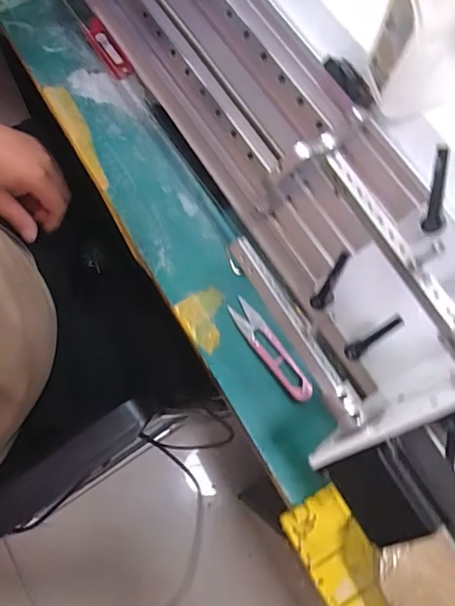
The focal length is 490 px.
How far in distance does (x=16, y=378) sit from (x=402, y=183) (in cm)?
37.2

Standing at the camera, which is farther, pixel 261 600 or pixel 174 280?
pixel 261 600

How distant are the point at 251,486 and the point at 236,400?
2.158 ft

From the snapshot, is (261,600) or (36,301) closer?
(36,301)

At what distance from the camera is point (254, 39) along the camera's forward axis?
0.39 m

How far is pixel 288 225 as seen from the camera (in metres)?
0.42

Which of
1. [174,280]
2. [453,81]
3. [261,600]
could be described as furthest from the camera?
[261,600]

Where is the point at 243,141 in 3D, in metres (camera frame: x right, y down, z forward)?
(0.014, -0.139, 0.411)

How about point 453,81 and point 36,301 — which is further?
point 36,301

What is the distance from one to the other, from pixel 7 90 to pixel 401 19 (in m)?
1.65

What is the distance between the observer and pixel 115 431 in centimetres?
51.0

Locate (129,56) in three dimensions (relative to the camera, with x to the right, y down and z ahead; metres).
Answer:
(-0.104, -0.262, 0.497)

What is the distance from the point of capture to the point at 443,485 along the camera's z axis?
28.7cm

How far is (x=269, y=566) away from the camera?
41.21 inches

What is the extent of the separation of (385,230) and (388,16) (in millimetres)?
143

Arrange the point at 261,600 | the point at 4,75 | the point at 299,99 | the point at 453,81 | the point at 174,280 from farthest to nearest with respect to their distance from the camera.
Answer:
the point at 4,75 > the point at 261,600 > the point at 174,280 > the point at 299,99 > the point at 453,81

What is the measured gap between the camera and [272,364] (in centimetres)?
43.4

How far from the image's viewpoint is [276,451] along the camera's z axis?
425 millimetres

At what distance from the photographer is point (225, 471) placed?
3.439ft

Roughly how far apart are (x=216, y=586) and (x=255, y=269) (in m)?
0.94

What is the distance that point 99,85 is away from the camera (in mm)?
495

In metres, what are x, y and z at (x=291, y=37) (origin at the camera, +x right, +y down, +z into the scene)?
(0.050, -0.208, 0.373)

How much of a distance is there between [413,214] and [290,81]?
0.14m
